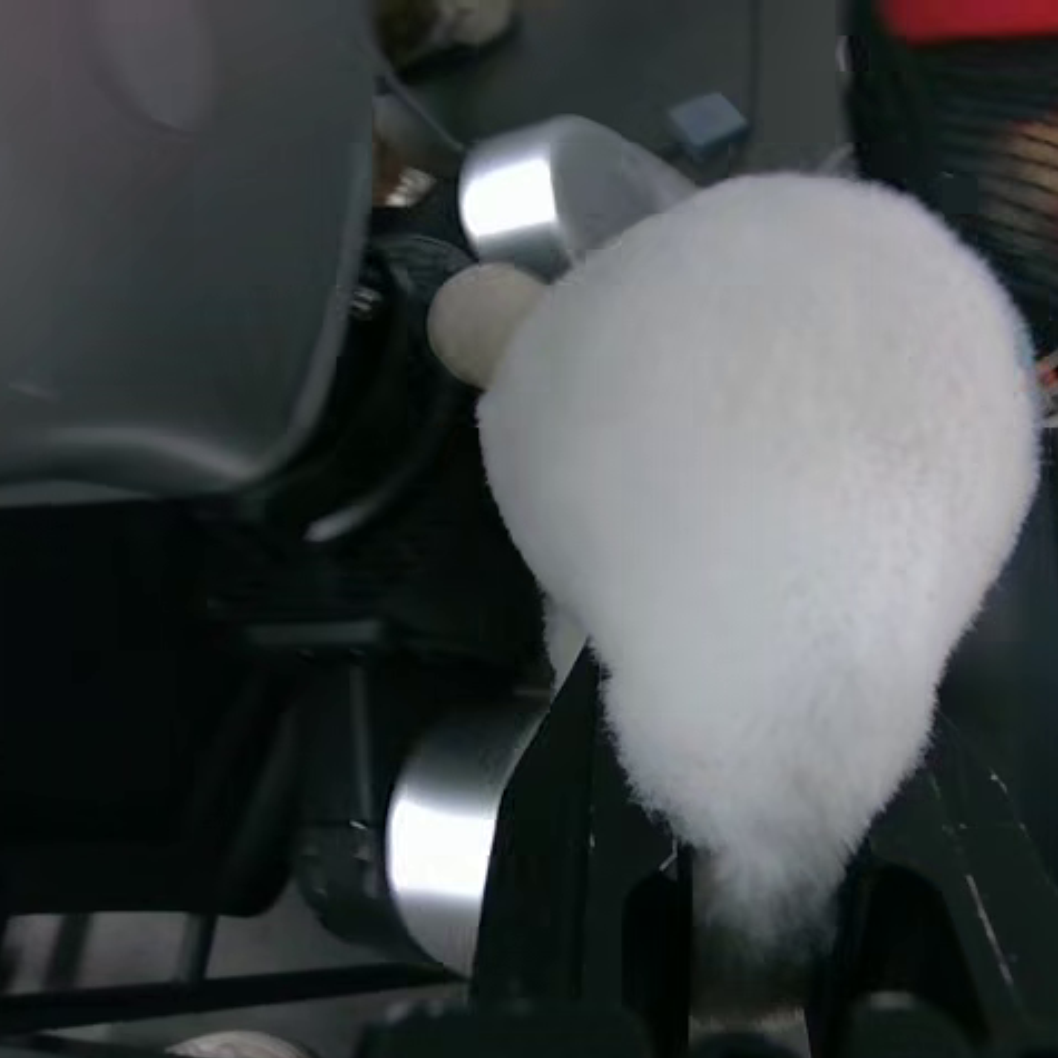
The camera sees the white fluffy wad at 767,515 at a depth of 61 millimeters.
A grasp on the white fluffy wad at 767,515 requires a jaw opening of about 39 millimeters.
